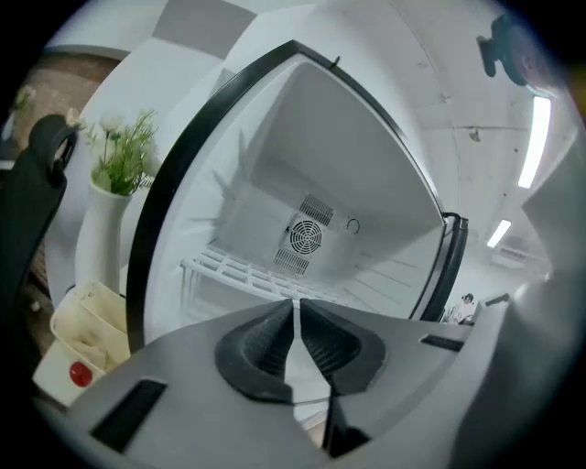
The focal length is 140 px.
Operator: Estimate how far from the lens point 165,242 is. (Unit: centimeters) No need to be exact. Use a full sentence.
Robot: Point 165,242 appears at a camera distance of 7 cm.
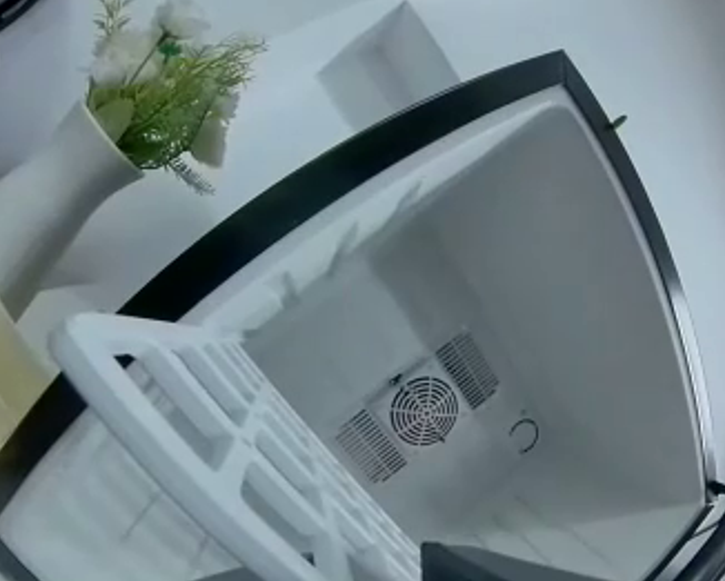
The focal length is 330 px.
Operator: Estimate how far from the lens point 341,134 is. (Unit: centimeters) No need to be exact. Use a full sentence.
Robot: Point 341,134 appears at a camera distance of 63 cm.
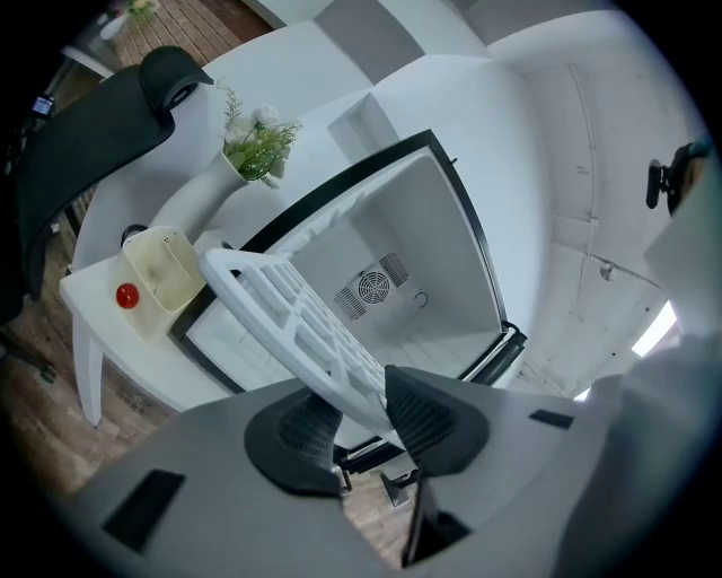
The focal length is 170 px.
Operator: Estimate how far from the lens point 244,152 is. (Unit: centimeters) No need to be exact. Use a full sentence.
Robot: Point 244,152 appears at a camera distance of 18 cm.
